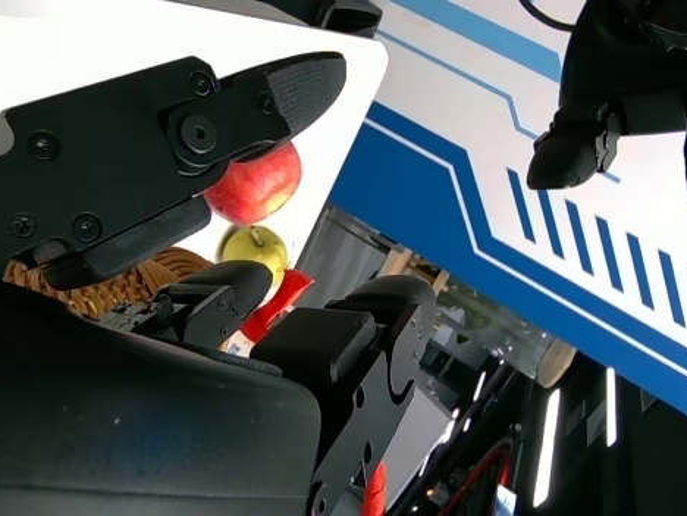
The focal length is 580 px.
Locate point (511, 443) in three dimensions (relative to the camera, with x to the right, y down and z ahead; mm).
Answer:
(1198, 1318, 4232)

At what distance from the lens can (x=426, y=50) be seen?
1.004 m

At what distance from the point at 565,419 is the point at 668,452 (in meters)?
0.921

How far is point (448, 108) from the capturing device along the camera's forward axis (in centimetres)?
102.7

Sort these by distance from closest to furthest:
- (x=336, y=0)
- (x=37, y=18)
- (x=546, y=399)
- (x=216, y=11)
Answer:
(x=37, y=18) → (x=216, y=11) → (x=336, y=0) → (x=546, y=399)

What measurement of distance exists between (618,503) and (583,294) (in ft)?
8.762

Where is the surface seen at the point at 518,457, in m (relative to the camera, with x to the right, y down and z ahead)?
(1.210, 1.377, 4.099)

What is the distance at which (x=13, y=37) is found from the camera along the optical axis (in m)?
0.221

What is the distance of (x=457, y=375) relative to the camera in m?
4.357

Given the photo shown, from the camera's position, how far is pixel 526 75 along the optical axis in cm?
91.6

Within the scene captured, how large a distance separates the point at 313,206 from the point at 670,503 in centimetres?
290.9

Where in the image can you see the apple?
[256, 178]

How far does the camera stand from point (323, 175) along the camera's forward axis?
29.02 inches

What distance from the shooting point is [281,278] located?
56.0cm

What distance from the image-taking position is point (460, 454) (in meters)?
4.473

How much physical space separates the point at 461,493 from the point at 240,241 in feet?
13.672

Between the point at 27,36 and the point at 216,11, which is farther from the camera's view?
the point at 216,11

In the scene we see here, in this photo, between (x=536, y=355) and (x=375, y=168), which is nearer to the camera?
(x=375, y=168)
